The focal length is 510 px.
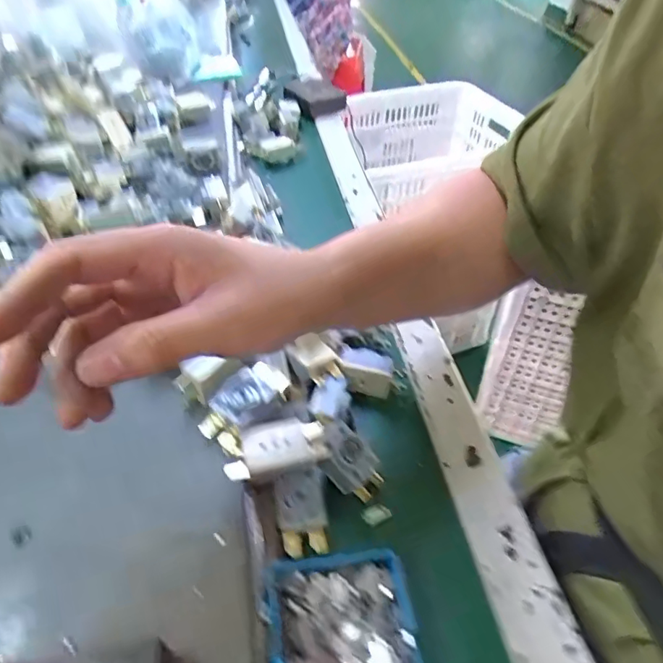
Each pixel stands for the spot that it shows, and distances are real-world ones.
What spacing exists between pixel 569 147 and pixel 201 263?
211mm

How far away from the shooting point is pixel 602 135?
10.46 inches

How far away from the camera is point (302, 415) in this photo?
338mm

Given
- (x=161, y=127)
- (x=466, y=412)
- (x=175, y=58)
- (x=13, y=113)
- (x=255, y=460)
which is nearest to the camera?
(x=255, y=460)

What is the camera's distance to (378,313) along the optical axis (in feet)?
1.009

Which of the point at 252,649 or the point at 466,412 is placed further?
the point at 466,412

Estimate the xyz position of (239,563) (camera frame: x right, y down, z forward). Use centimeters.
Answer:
(-4.8, 12.3, 27.2)

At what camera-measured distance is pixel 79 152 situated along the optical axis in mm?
502

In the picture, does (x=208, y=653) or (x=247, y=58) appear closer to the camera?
(x=208, y=653)

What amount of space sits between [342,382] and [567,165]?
19.5 cm

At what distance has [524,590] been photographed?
0.290 metres

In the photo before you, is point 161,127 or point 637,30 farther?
point 161,127

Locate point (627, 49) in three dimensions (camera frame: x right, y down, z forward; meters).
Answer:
(0.140, -0.133, 0.243)

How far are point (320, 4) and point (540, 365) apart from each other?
58.76 inches

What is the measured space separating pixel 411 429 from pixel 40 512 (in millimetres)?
239

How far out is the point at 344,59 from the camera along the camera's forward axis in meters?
1.853

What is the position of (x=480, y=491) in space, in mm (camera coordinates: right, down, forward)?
(96, 103, 332)

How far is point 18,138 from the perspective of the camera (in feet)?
1.563

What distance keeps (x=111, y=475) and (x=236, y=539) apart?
8.8cm

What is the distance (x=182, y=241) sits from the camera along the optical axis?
213 millimetres

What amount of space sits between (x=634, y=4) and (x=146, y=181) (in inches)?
16.57

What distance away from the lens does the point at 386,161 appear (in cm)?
133.9

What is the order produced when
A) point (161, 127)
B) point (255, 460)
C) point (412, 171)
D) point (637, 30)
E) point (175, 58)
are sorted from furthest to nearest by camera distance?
point (412, 171) > point (175, 58) > point (161, 127) > point (255, 460) > point (637, 30)
